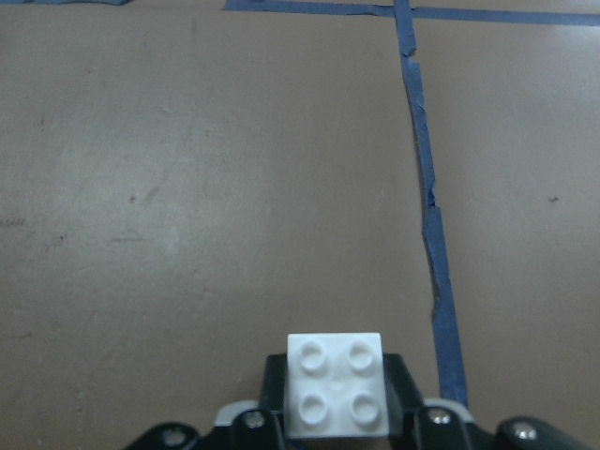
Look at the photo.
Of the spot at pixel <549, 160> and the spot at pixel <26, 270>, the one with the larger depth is the spot at pixel <549, 160>.
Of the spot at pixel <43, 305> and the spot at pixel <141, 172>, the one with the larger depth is the spot at pixel <141, 172>.
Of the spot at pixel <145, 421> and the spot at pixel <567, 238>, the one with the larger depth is the spot at pixel <567, 238>.
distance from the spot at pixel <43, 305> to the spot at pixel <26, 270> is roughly 2 cm
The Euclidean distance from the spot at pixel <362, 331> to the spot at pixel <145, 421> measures 9 cm.
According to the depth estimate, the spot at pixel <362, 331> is 17 cm from the camera.
